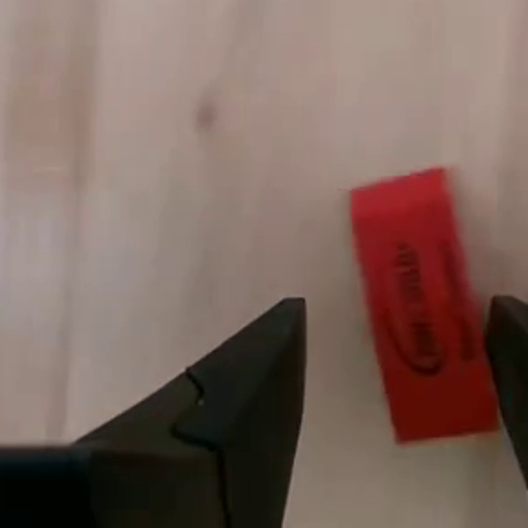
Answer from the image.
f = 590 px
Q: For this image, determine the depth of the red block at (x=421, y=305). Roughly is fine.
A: 4 in
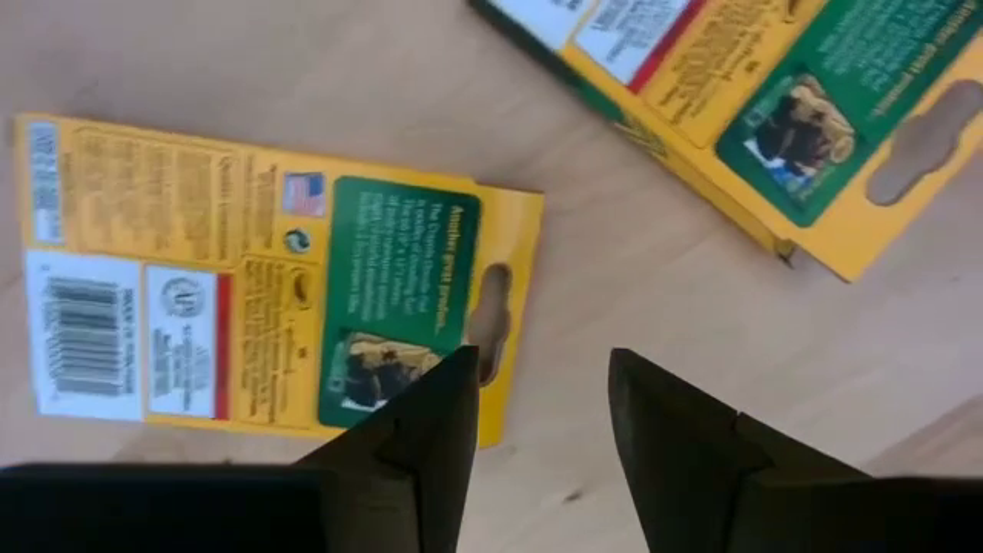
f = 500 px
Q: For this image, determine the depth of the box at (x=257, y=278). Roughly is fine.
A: 4 in
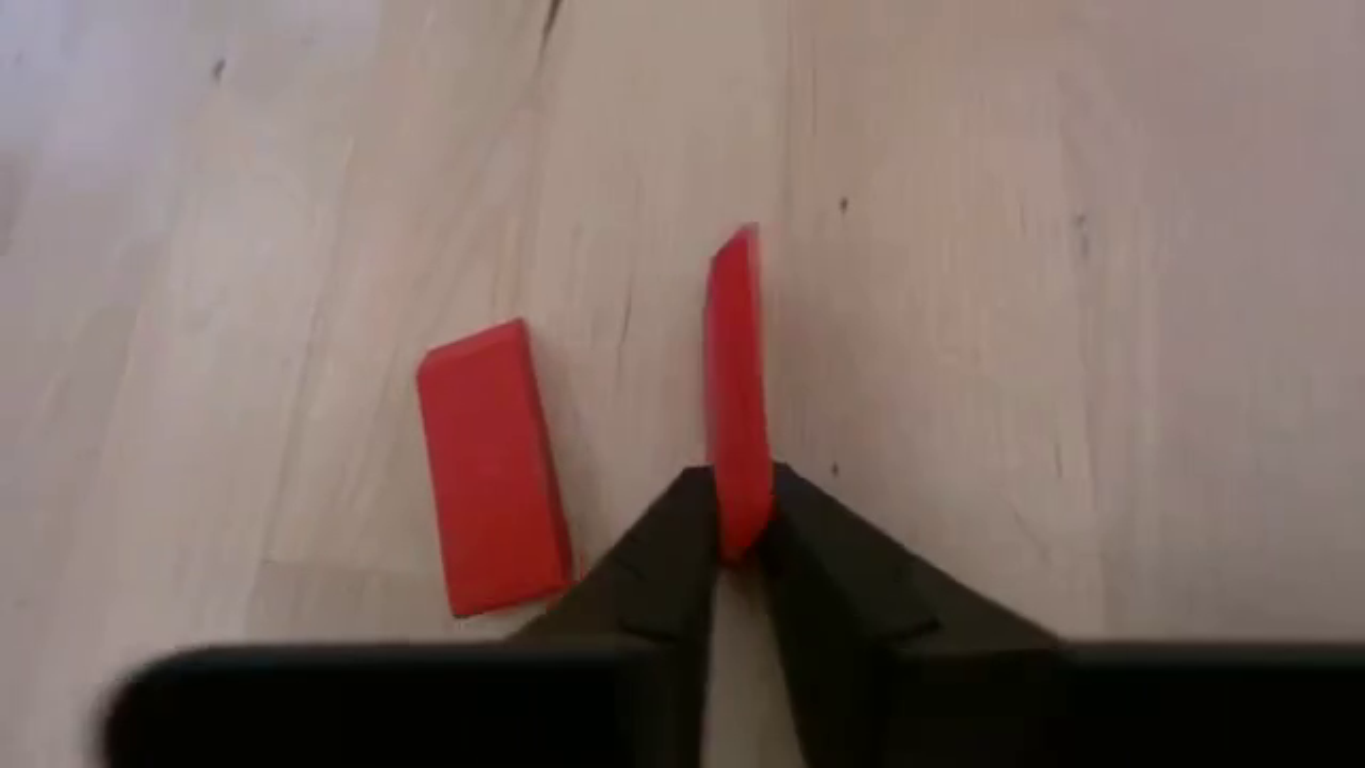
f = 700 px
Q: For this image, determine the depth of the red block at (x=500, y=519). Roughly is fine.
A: 4 in
